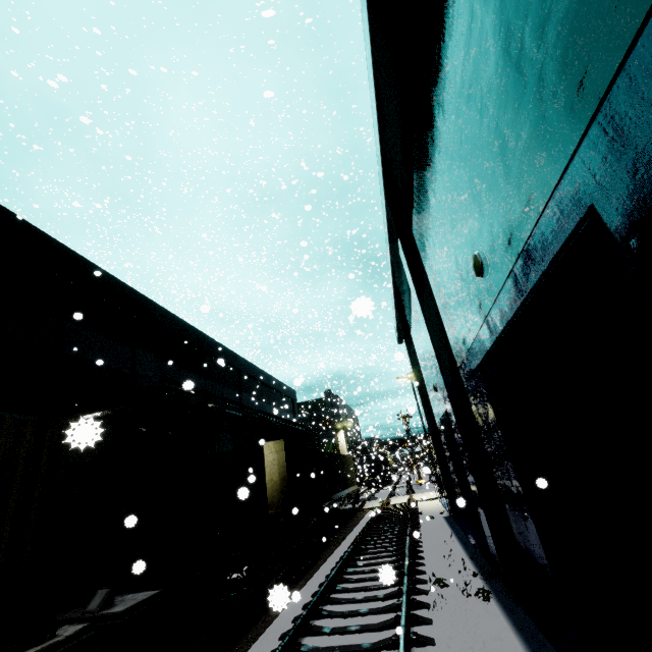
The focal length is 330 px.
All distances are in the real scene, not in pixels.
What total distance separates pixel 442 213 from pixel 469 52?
3.20 m

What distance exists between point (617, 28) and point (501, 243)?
105 inches

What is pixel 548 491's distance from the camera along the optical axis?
589 cm

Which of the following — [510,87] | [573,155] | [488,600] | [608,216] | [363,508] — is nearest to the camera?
[608,216]

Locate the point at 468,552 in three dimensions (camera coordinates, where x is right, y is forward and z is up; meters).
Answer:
(4.58, 10.52, -7.31)

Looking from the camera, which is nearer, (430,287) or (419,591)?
(419,591)

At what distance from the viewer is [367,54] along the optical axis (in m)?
6.69

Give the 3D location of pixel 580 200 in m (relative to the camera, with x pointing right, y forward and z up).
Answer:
(2.22, 2.85, 1.10)

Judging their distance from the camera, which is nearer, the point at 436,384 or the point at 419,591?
the point at 419,591

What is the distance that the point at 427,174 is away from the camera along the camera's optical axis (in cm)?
763

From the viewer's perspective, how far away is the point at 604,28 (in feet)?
7.30

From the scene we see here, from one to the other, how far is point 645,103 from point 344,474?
2535 cm

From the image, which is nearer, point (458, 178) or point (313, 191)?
point (458, 178)

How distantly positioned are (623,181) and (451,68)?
3.75 meters

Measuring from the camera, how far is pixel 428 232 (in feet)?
29.4

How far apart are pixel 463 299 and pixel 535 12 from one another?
4.96 meters

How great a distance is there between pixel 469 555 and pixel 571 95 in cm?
1203

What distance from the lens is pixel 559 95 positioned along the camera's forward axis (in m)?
2.79

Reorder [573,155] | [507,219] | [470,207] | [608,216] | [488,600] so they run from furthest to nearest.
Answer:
[488,600] > [470,207] > [507,219] > [573,155] > [608,216]

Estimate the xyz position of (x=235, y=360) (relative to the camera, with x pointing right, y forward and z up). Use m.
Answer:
(-5.85, 21.14, -2.21)

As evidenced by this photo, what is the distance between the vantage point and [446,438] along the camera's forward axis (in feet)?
51.9

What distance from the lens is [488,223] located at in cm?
488

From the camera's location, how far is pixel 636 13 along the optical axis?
6.55 ft
